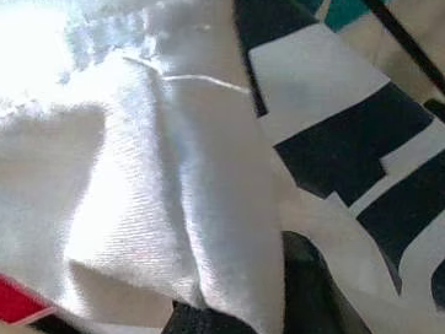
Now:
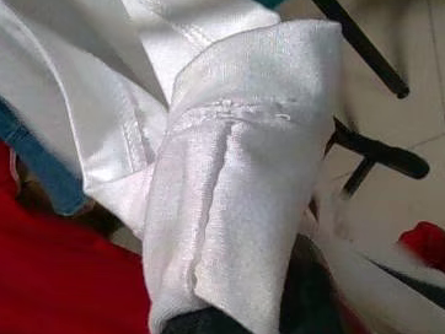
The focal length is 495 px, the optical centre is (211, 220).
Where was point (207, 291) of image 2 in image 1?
moved
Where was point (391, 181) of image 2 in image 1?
out of view
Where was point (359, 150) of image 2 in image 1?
out of view
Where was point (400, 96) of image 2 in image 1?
out of view
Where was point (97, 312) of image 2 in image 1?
hidden
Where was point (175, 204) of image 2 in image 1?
moved
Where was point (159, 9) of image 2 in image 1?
out of view
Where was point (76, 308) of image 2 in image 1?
hidden
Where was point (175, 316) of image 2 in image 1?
on the gripper
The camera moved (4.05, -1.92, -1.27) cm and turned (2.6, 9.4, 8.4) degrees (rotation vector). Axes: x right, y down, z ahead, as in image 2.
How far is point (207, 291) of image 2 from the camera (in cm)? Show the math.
Same point in image 1: it moved, so can't triangulate
Depth by eye: about 6.1 cm
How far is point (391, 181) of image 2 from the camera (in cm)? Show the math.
Same point in image 1: out of view, so can't triangulate
Depth by eye: about 90.9 cm
